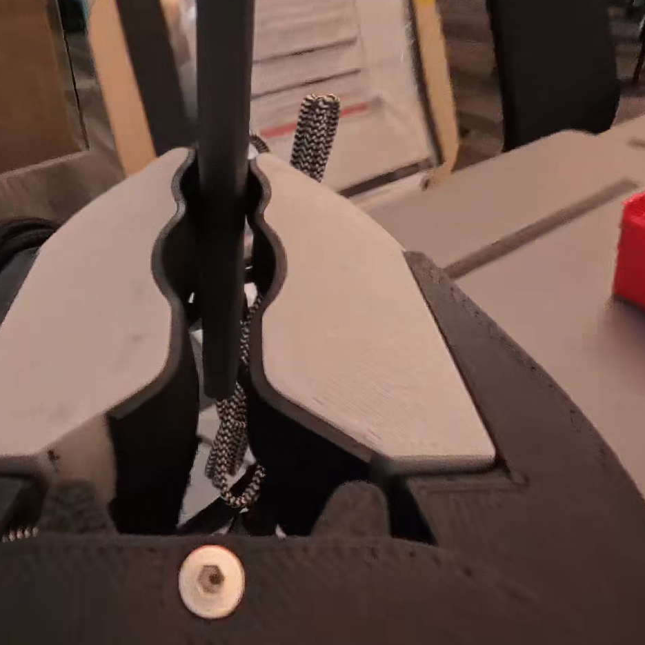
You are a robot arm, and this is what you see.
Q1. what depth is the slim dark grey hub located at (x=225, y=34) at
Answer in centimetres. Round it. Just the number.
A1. 8

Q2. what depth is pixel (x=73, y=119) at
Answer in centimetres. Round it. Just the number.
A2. 251

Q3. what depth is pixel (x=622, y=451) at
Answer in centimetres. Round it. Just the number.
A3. 49

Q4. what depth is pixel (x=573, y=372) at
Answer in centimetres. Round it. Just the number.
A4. 55

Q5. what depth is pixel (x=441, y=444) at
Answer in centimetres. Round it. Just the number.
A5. 7

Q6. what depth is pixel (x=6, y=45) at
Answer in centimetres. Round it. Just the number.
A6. 209

